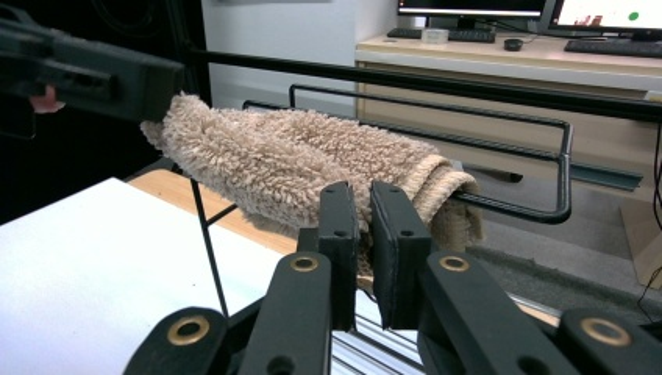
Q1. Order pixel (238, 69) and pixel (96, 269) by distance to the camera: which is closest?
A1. Pixel (96, 269)

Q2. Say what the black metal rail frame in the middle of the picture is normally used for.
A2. hanging things to dry

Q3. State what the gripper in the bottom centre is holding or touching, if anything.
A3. a beige towel

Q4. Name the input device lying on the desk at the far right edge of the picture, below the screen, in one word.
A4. keyboard

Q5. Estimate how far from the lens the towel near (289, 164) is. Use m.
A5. 0.121 m

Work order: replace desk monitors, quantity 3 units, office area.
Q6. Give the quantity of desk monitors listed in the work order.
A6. 3 units

